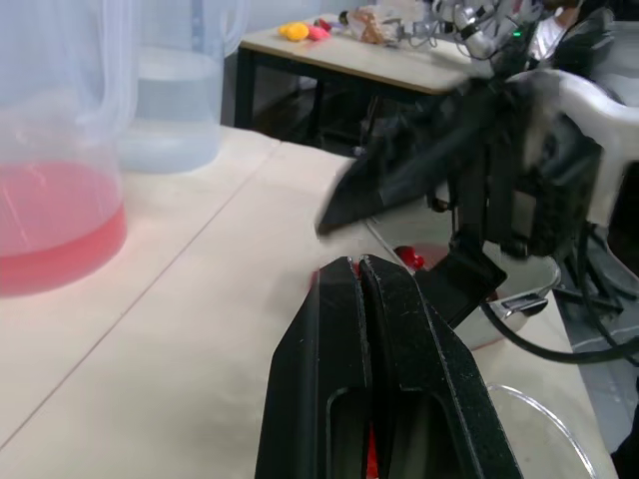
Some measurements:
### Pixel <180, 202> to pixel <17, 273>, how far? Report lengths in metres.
0.186 metres

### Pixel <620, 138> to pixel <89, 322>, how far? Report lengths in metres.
0.350 metres

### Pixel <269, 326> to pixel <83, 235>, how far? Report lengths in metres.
0.176 metres

